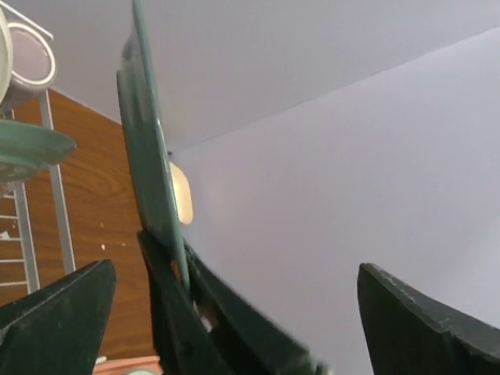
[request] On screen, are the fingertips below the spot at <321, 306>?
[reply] no
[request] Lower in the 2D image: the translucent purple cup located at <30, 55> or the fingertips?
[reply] the fingertips
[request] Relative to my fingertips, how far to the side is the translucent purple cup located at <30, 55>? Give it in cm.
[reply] left: 24.6 centimetres
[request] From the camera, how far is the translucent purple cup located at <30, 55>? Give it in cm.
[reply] 47.1 centimetres
